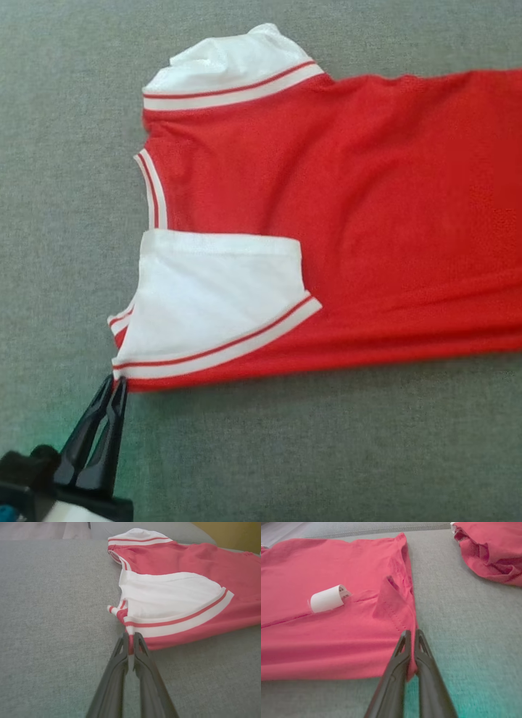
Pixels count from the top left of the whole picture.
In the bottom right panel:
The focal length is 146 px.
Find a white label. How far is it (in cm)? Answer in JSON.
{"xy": [327, 598], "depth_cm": 12.9}
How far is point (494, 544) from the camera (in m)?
0.146
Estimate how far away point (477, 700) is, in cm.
9.6
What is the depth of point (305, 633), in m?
0.122
